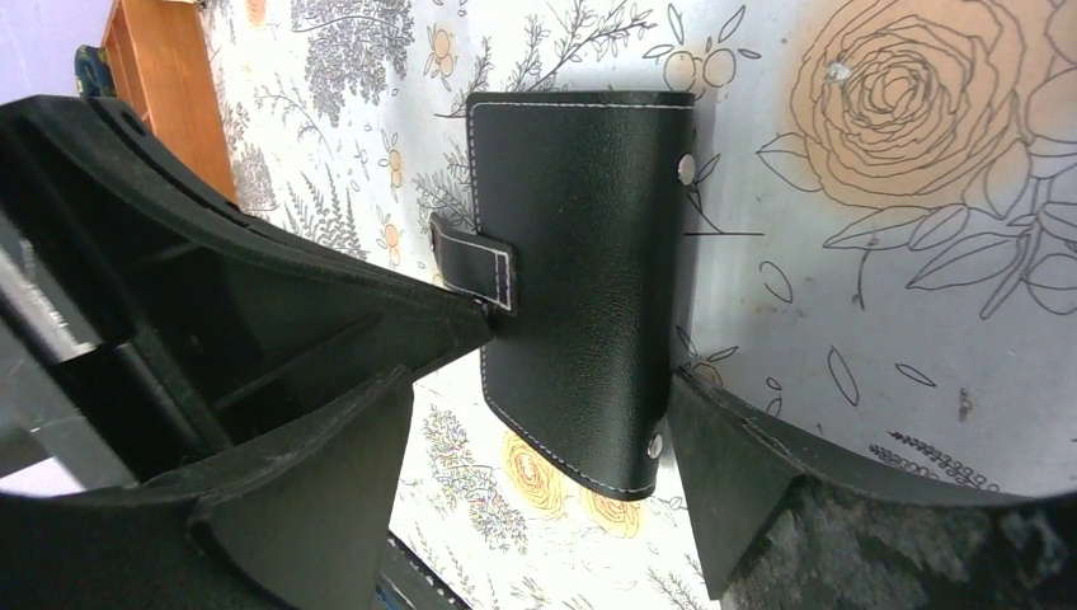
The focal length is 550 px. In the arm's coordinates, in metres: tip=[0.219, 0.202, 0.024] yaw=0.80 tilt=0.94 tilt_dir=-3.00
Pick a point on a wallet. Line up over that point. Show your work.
Wallet: at (581, 153)
Where the gripper would land: (565, 368)
Offset right in the image ≈ 0.004 m
Offset up in the image ≈ 0.059 m
Image right, in the arm's axes = (cos(yaw), sin(yaw)) = (cos(0.80), sin(0.80)) = (0.697, 0.717)
Image up, in the arm's axes = (-sin(yaw), cos(yaw)) = (-0.717, 0.697)
Move = offset right · image right + offset up · image up = 0.004 · (0.697, 0.717) + 0.059 · (-0.717, 0.697) = (-0.040, 0.044) m
New position = tip + move = (0.219, 0.202) + (-0.040, 0.044) = (0.179, 0.246) m
Distance to move = √((-0.040)² + 0.044²) = 0.059 m
Already lined up (within 0.02 m)? 0.059 ≥ 0.02, so no
